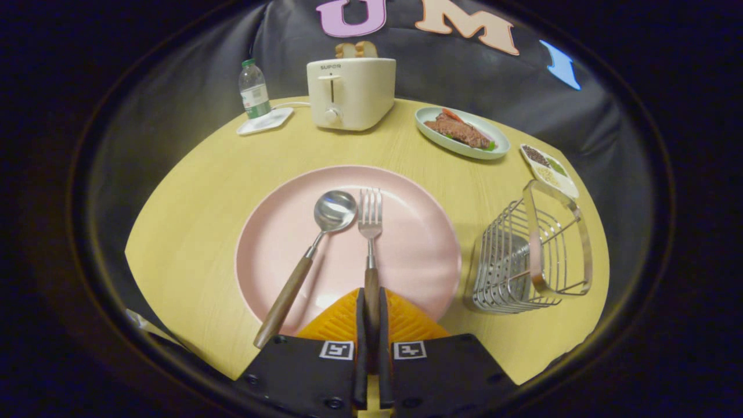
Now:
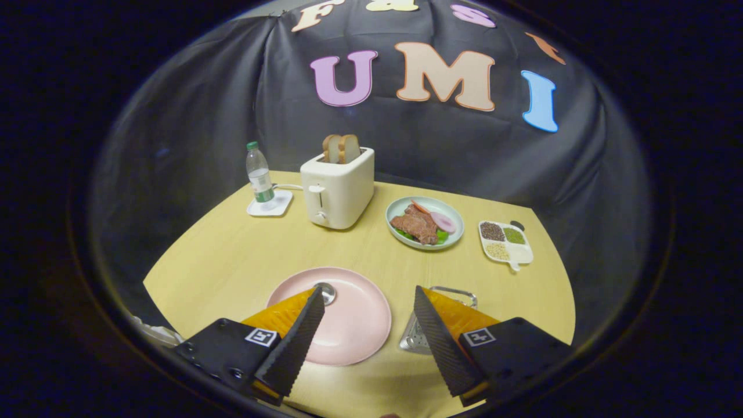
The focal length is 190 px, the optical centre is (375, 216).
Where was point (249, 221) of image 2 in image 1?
[238, 141]
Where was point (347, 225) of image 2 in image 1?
[367, 125]
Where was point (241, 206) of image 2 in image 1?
[232, 133]
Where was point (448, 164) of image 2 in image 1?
[474, 89]
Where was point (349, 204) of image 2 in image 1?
[370, 97]
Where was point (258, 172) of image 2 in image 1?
[253, 87]
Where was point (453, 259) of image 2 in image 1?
[505, 173]
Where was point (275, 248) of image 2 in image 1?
[267, 160]
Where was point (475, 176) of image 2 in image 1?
[503, 105]
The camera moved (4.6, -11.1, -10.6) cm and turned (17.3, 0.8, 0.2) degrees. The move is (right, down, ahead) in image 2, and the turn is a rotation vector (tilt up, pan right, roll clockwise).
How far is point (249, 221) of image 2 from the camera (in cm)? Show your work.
In image 1: (238, 141)
Lens distortion: too large to triangulate
Depth by eye ~ 47.7 cm
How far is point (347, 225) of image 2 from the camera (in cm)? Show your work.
In image 1: (367, 125)
Lens distortion: too large to triangulate
Depth by eye ~ 45.2 cm
